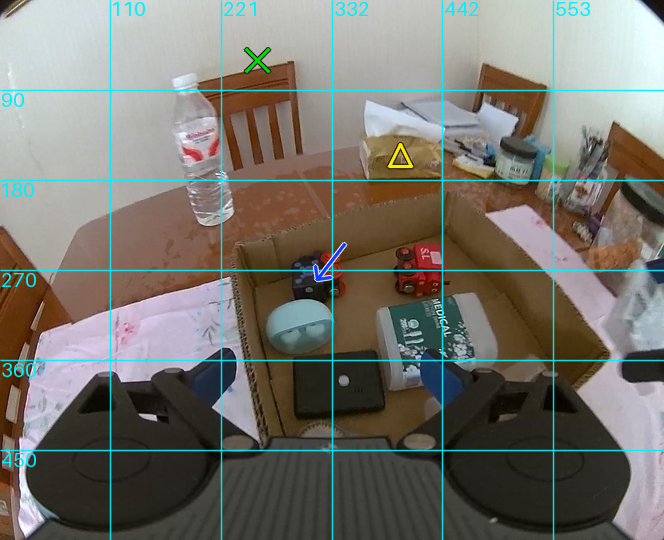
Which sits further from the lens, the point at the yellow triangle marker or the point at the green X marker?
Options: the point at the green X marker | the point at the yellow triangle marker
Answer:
the point at the green X marker
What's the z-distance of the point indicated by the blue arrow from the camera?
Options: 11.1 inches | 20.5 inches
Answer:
11.1 inches
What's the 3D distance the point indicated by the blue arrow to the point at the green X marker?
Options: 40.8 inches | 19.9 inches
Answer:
40.8 inches
